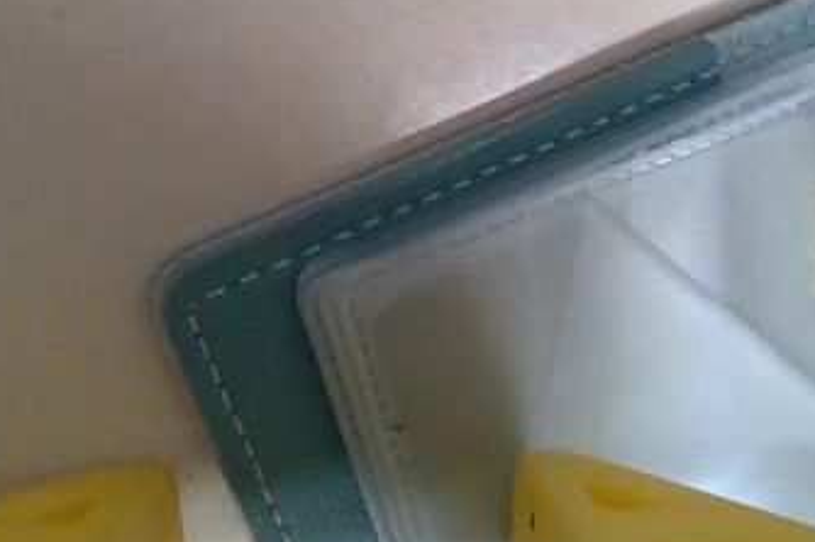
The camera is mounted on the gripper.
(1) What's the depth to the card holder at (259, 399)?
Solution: 9 centimeters
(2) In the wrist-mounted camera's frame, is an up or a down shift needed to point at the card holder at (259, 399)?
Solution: up
